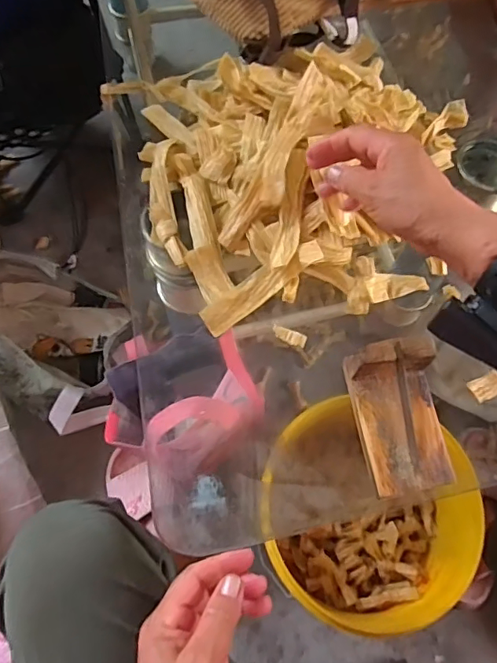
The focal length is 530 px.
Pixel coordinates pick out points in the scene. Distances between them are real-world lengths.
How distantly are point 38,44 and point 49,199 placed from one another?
0.37m

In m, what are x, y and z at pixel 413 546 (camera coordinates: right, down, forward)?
(0.221, 0.285, 0.722)

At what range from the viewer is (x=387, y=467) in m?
0.40

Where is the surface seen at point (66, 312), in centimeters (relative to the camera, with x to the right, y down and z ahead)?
(-27.1, -3.1, 79.9)

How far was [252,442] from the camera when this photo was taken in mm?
754

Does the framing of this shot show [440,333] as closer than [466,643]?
Yes

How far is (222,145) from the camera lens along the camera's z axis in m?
0.51

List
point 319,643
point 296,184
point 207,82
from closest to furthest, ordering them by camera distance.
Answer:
point 296,184 < point 207,82 < point 319,643

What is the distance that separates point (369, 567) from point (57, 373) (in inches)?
18.77

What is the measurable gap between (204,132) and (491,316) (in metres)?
0.32

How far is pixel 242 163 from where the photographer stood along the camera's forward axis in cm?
50.3

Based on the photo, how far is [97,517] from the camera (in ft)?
1.35

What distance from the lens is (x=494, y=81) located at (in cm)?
105.7

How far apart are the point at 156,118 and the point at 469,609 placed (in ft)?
2.62

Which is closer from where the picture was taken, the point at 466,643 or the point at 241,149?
the point at 241,149

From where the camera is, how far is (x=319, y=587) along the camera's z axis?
2.218 feet

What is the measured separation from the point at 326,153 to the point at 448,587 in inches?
20.05

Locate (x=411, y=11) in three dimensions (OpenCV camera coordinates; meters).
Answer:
(0.394, -0.774, 1.182)

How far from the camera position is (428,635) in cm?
79.1

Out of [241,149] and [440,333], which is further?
[241,149]

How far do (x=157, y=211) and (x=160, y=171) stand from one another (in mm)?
50

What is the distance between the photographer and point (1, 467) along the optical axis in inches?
29.58

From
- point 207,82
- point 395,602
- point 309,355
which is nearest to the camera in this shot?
point 207,82
